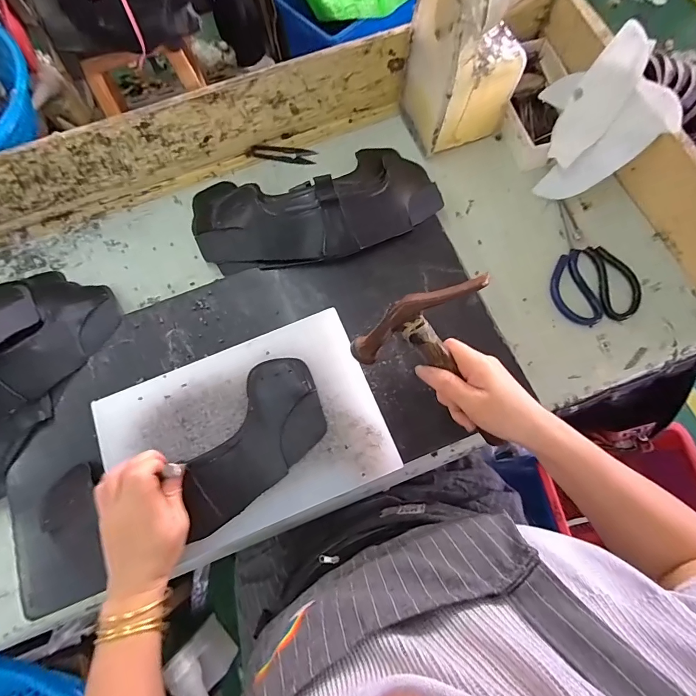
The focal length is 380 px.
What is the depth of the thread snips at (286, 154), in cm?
58.0
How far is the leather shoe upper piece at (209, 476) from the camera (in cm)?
40.4
